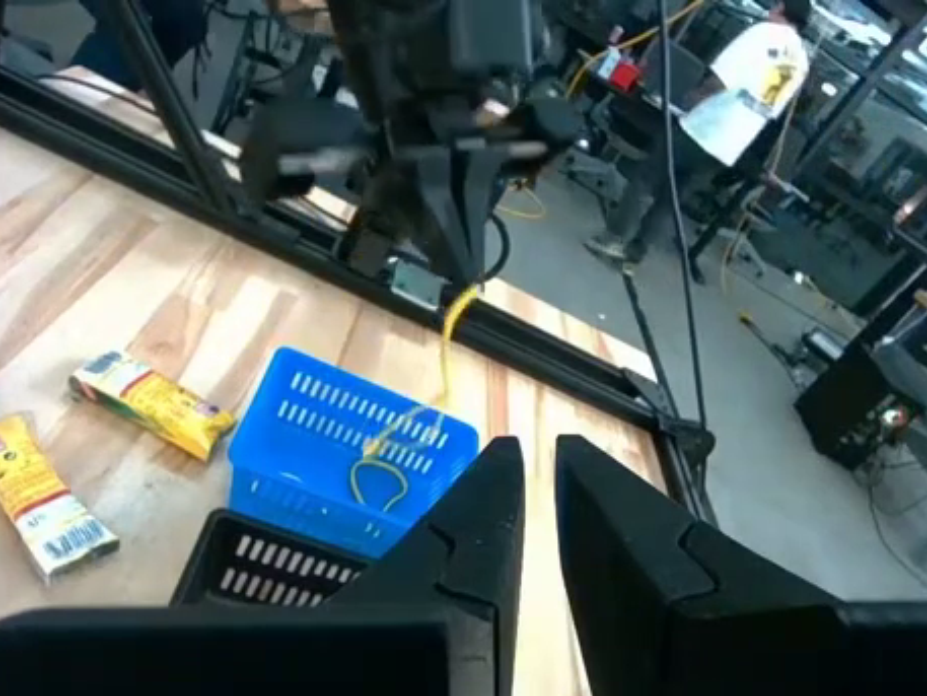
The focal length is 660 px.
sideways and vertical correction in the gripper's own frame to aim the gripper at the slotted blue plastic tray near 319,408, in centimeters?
left 13.0; down 13.9
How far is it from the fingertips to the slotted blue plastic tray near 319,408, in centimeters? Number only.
37.7
